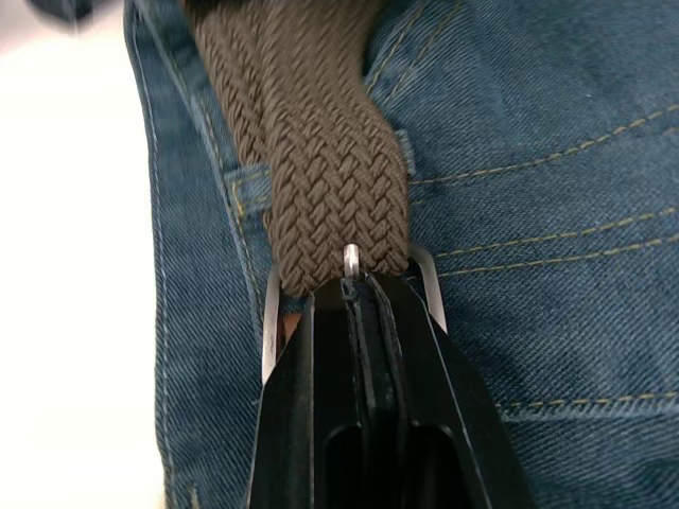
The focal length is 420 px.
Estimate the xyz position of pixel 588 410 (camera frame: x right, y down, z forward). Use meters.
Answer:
(0.048, 0.031, 0.080)

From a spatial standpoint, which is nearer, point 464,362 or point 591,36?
point 464,362

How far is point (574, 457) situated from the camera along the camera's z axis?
79 millimetres

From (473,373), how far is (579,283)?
4.2 centimetres

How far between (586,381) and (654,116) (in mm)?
66

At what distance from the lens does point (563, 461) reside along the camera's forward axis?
0.261 feet

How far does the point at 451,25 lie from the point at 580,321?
0.276 ft

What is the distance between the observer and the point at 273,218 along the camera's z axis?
0.094 metres

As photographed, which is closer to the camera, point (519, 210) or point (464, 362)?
point (464, 362)

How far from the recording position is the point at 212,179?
121 mm

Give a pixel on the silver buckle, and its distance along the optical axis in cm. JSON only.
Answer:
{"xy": [430, 280], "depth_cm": 9.1}

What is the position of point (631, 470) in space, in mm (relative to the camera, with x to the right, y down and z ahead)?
(54, 41, 77)

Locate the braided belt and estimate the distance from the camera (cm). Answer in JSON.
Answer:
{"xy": [330, 159], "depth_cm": 9.4}

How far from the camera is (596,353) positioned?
0.271 ft

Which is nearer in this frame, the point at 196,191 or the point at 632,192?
the point at 632,192

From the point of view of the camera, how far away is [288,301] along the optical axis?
9.5 centimetres

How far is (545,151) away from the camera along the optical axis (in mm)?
103

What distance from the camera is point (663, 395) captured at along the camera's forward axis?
7.7cm

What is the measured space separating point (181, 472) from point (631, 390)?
0.092 meters
